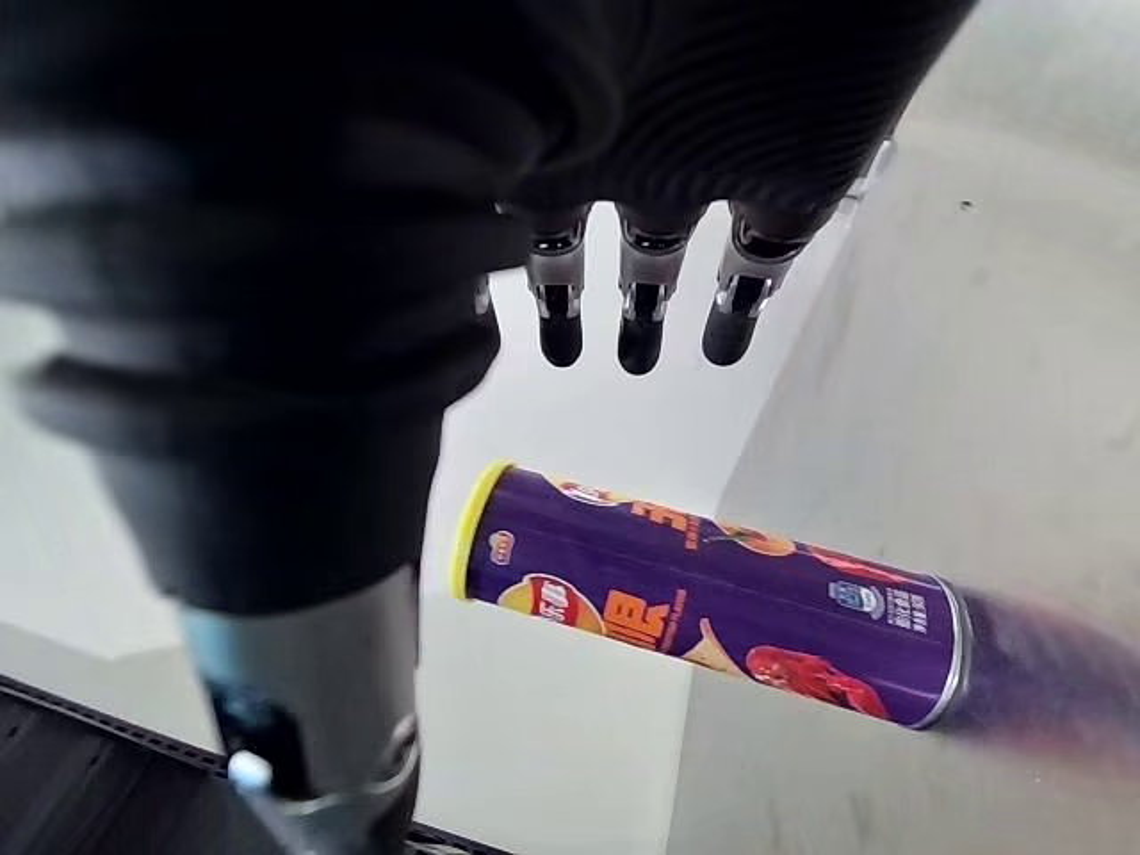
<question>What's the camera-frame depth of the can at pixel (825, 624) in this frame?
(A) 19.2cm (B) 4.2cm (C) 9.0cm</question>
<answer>(A) 19.2cm</answer>
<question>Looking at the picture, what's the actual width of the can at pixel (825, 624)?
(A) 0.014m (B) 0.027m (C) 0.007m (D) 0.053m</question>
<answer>(D) 0.053m</answer>
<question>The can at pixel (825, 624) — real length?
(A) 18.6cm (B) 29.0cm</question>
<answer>(A) 18.6cm</answer>
